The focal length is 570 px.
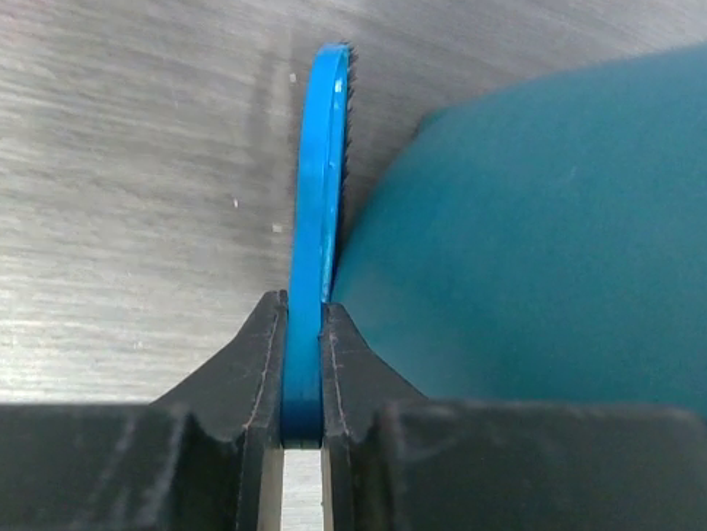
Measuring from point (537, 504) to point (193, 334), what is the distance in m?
0.222

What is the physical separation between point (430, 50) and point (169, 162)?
12.9 cm

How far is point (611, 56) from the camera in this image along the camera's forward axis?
30.7 cm

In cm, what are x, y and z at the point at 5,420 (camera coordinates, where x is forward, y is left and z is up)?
(3.3, 2.1, -0.9)

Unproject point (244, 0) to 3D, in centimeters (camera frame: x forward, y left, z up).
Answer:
(21.9, 4.3, 10.5)

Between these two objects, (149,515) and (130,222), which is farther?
(130,222)

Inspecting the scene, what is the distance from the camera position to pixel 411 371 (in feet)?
0.528

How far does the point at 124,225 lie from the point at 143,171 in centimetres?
2.2

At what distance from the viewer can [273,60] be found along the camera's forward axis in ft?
0.751

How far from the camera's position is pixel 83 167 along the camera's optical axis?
0.207 meters

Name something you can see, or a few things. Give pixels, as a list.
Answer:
- teal bucket [576, 229]
- blue brush [324, 171]

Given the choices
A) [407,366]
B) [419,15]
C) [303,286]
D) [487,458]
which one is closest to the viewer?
[487,458]

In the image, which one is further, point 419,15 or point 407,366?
point 419,15

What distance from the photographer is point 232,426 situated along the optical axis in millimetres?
69

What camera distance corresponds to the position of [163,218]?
0.734ft

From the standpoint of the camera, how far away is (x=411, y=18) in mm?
252

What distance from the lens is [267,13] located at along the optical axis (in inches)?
8.82
